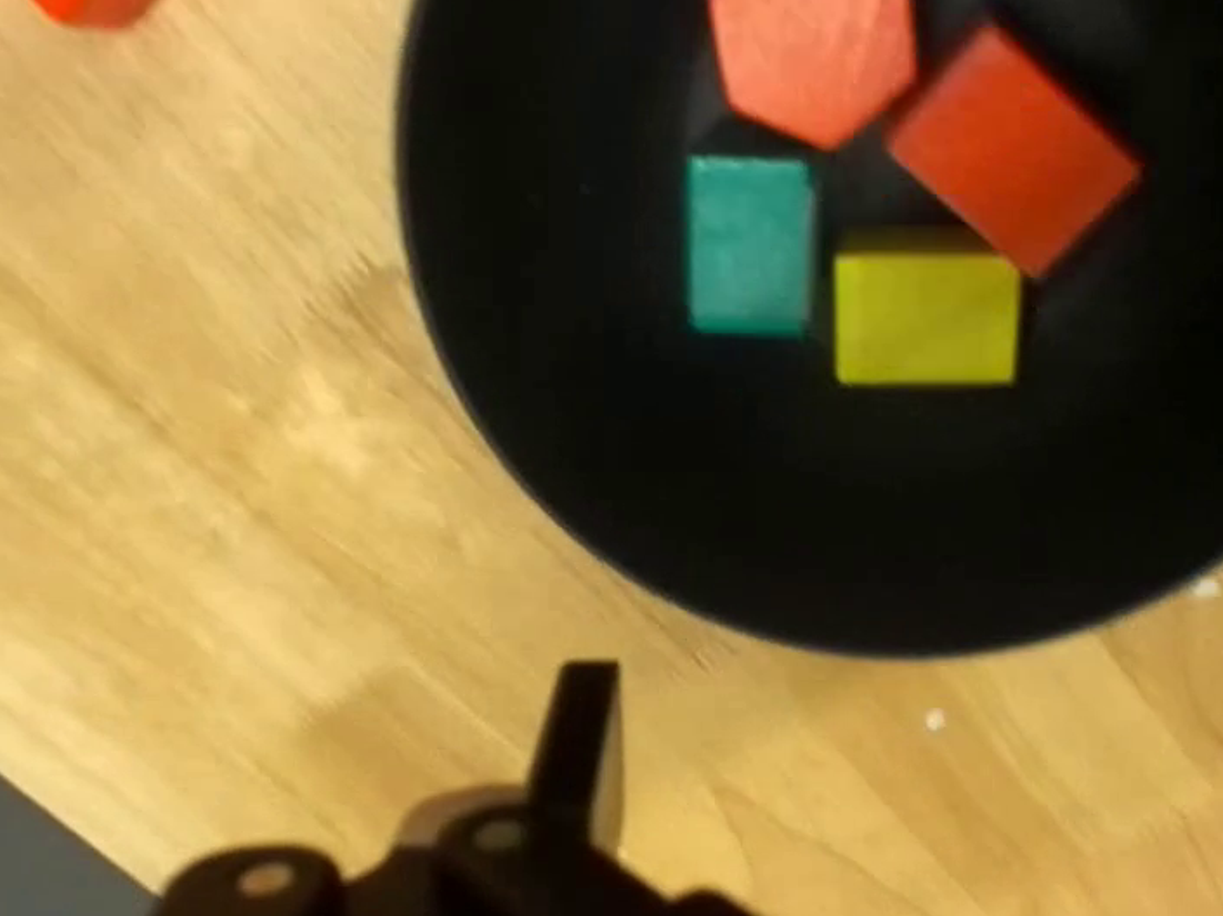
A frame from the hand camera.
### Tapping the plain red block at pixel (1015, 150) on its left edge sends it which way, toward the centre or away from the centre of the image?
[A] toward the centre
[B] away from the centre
[B]

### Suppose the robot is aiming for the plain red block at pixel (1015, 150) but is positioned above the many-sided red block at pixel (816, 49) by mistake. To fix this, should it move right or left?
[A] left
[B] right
[B]

